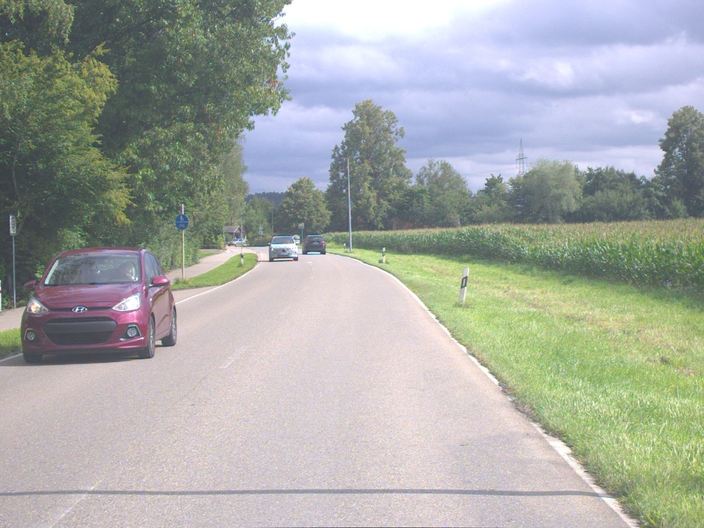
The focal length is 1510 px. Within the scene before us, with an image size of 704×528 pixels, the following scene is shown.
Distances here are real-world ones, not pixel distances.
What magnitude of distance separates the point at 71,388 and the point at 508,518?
8557 mm

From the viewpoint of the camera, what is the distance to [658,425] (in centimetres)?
1248

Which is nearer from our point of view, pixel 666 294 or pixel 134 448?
pixel 134 448

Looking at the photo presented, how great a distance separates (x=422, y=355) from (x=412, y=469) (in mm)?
9646

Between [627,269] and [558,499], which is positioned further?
[627,269]

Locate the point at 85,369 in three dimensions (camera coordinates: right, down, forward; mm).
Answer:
(-3238, 1268, 18320)

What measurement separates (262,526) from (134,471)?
7.21 feet

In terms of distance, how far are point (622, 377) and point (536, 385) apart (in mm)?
1877

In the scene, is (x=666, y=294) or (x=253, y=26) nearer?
(x=666, y=294)

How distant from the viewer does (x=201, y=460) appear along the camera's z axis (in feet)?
34.3

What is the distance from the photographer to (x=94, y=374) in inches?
691

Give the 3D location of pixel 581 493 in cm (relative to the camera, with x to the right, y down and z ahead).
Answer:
(138, 138, 908)

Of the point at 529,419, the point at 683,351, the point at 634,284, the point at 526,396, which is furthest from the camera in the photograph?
the point at 634,284

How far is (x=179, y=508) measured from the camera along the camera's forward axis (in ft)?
28.0

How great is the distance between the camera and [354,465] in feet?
32.9

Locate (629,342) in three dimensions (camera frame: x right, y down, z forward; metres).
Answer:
(4.37, 1.23, 23.67)

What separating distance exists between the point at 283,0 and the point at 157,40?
605 cm

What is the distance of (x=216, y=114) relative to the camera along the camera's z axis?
200ft

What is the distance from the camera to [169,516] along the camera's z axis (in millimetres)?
8297

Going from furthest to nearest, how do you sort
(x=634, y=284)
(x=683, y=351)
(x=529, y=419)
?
(x=634, y=284), (x=683, y=351), (x=529, y=419)

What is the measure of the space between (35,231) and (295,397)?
119ft

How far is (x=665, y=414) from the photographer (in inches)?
517

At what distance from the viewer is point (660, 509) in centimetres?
821
